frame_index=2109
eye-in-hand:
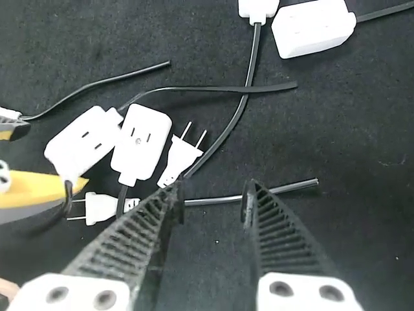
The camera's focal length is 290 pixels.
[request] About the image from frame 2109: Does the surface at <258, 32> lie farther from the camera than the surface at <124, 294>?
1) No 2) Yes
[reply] 2
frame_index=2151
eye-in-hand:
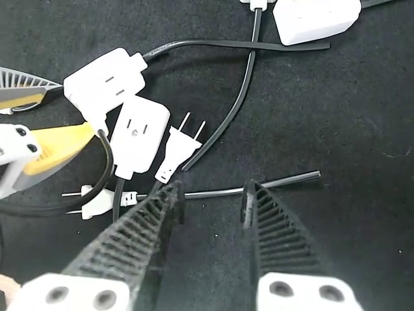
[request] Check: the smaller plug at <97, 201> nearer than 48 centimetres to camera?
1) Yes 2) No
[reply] 1
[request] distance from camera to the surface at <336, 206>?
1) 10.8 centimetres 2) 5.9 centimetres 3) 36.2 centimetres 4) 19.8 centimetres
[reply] 4
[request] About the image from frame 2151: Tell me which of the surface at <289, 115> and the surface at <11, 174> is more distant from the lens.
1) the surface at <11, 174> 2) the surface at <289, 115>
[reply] 2
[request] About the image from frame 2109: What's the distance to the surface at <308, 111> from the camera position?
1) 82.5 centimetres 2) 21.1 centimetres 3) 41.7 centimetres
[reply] 2
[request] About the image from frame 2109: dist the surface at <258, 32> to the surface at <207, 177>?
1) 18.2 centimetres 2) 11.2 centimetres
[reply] 2
